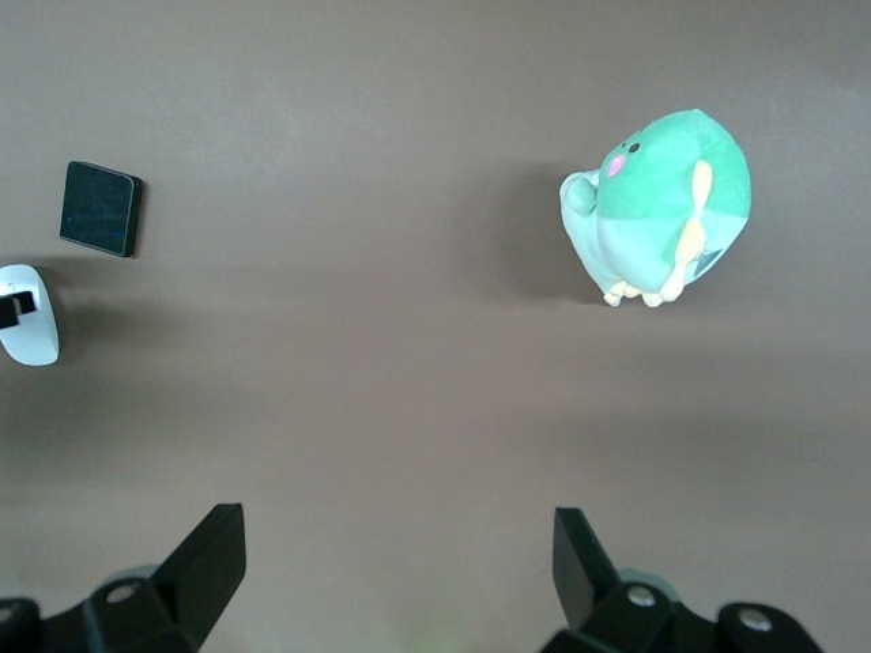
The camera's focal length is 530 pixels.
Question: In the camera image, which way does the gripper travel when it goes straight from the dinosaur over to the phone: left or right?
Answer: left

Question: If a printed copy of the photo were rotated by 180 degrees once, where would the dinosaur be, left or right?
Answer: left

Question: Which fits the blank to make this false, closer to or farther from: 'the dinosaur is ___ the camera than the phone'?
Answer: farther from

